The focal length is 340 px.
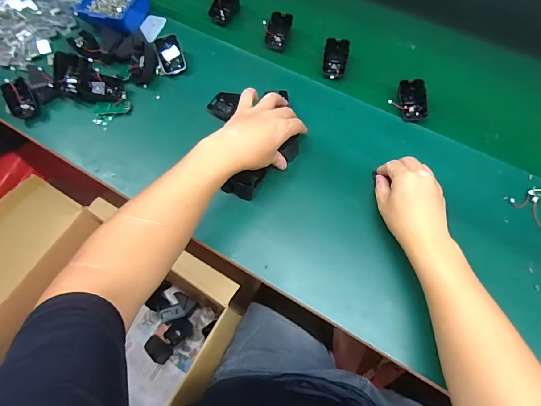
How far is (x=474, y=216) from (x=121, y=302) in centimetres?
49.2

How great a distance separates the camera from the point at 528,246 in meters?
0.475

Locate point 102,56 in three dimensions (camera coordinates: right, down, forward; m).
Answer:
(-0.311, -0.274, 0.631)

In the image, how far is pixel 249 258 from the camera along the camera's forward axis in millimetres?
512

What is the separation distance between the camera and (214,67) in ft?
2.082

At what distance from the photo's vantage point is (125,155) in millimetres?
601

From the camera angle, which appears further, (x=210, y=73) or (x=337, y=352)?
(x=337, y=352)

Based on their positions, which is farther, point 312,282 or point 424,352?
point 312,282

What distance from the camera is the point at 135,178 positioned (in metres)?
0.586

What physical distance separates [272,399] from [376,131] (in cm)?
41.5

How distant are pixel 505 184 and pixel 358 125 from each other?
0.241 meters

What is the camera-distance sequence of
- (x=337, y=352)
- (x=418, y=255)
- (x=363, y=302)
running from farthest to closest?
(x=337, y=352), (x=363, y=302), (x=418, y=255)

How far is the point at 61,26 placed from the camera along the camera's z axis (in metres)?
0.677

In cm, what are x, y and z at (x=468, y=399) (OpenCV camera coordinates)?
(19.8, 19.4, 34.3)

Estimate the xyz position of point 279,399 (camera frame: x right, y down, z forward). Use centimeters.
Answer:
(1.2, 22.8, 41.4)

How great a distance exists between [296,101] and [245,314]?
1.366 ft

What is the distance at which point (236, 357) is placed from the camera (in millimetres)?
610

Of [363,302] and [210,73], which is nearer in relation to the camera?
[363,302]

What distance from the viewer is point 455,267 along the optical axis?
0.387m

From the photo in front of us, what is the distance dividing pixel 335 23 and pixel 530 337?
60.1 cm

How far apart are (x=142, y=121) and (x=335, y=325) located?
473 mm

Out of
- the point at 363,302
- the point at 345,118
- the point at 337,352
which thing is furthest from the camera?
the point at 337,352

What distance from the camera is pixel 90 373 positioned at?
1.014 feet
